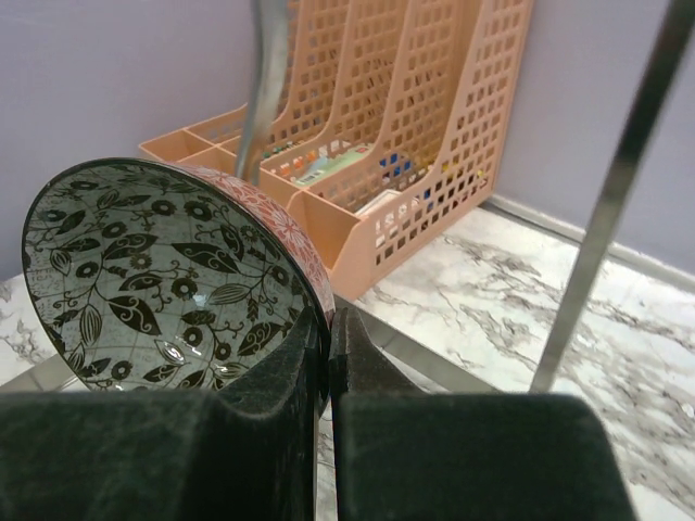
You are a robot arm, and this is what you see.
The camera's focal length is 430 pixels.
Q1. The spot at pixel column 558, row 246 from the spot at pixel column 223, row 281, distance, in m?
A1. ~0.420 meters

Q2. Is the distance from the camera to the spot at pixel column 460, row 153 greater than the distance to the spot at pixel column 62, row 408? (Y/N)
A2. Y

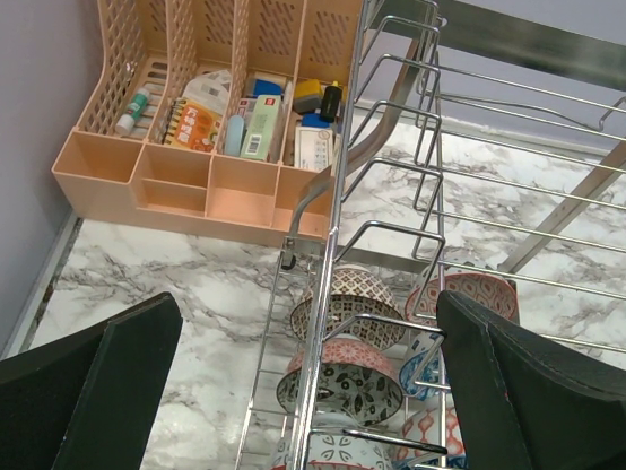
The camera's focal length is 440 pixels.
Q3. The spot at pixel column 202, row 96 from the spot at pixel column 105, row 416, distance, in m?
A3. ~0.622 meters

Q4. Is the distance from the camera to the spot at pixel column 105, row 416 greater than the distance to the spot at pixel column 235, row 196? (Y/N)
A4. N

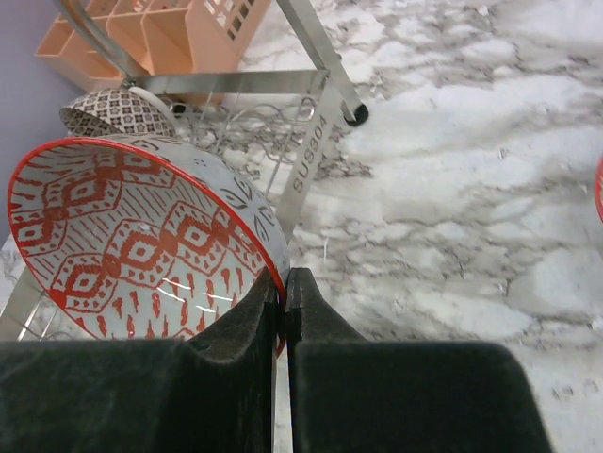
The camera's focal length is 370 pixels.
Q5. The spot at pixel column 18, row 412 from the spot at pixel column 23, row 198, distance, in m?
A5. ~0.142 meters

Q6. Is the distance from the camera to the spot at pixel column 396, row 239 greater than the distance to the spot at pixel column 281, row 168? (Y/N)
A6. N

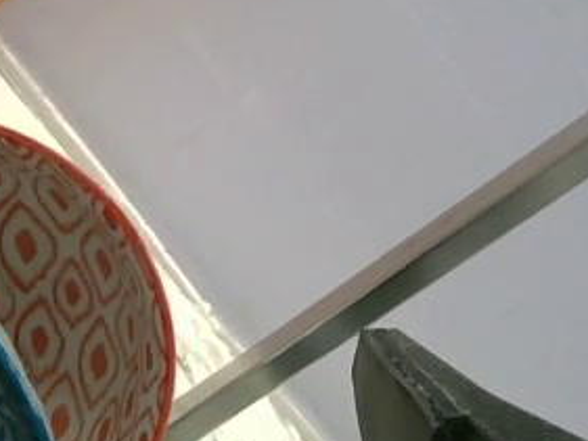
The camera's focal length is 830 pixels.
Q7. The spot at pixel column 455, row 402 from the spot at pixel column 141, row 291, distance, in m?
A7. ~0.104 meters

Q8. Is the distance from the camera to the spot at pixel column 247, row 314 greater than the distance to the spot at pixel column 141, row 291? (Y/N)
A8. Y

